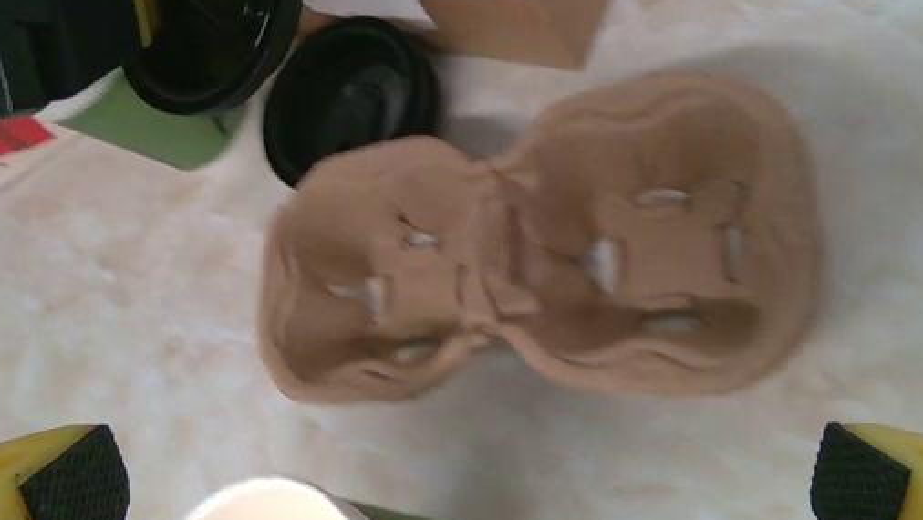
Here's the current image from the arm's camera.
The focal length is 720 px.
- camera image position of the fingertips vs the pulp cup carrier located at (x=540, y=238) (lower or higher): lower
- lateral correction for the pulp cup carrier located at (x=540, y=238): right
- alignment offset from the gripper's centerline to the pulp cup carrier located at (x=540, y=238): right: 27 millimeters; down: 60 millimeters
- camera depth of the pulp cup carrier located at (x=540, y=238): 268 millimeters
